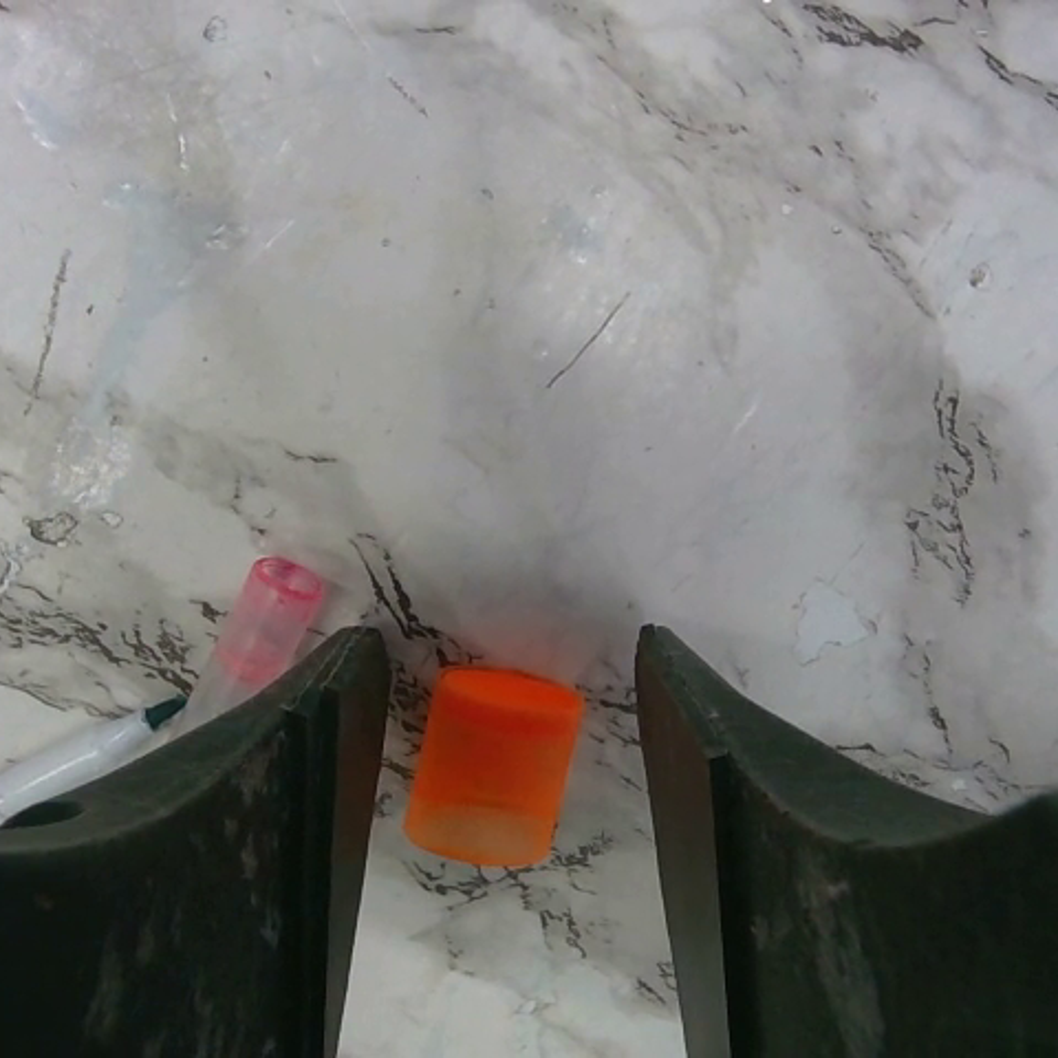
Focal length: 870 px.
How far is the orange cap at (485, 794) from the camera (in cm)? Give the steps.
True size ≈ 3.4 cm
Edge pixels: (470, 863), (514, 674)
Size in the image = sqrt((514 - 470)^2 + (863 - 674)^2) = 194 px
Depth = focal length * true size / size in the image = 870 * 3.4 / 194 = 15.2 cm
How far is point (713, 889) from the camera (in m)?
0.08
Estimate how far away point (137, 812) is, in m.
0.07
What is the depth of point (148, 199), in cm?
12.9
